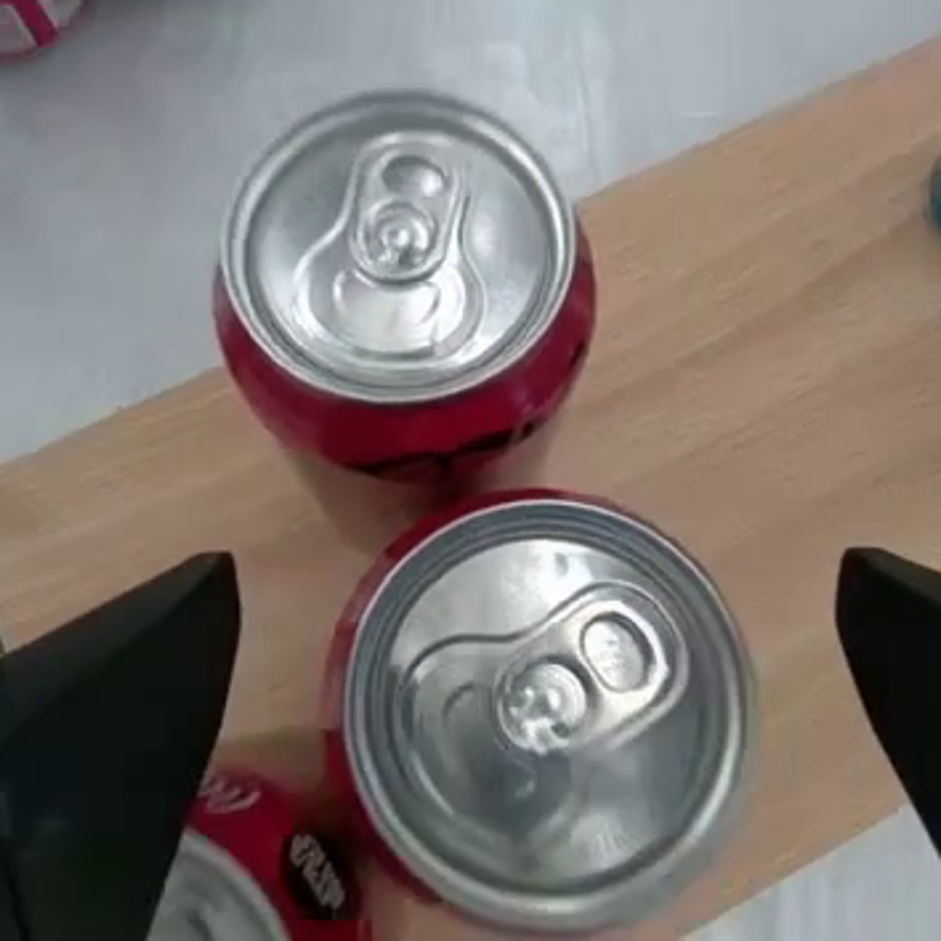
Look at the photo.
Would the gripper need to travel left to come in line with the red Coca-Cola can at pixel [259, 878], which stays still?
yes
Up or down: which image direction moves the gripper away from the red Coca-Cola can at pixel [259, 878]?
up
